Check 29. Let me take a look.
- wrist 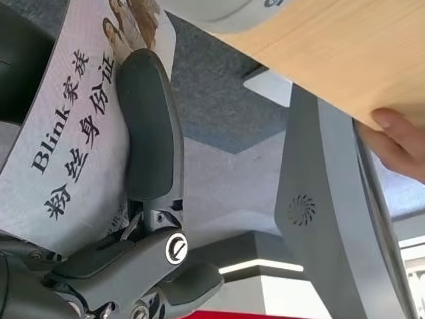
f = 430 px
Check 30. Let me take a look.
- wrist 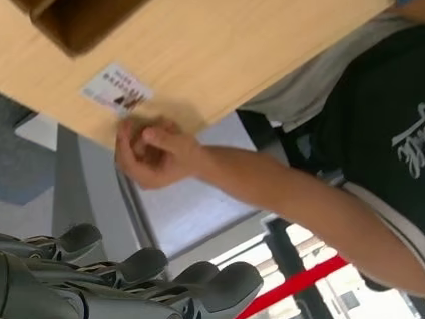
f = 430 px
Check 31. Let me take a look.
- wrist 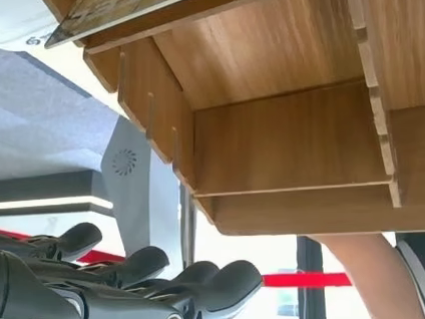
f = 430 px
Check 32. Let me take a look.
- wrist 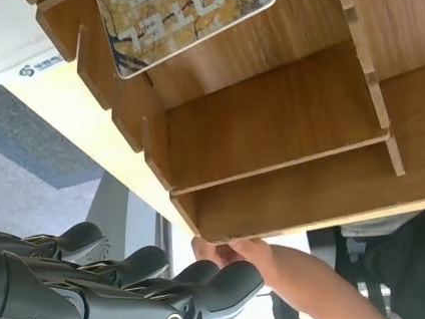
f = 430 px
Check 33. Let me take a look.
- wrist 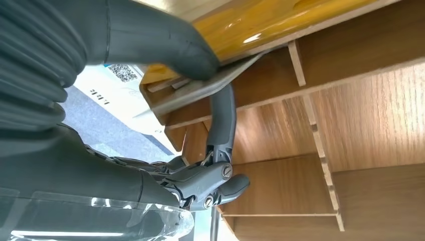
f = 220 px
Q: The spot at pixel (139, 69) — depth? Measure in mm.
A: Approx. 191 mm
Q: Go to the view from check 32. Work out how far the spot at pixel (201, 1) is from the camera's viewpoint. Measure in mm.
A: Approx. 137 mm
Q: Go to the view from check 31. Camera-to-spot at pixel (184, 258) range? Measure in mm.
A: Approx. 1514 mm
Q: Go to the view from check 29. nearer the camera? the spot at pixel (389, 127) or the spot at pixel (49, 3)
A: The spot at pixel (389, 127)
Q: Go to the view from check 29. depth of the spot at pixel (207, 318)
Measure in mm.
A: Approx. 884 mm
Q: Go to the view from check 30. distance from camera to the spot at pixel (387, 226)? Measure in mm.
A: Approx. 776 mm
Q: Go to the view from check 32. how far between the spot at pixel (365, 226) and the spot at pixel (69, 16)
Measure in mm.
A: Approx. 840 mm
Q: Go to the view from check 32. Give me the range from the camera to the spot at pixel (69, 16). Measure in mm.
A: Approx. 172 mm
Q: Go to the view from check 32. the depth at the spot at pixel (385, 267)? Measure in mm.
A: Approx. 921 mm
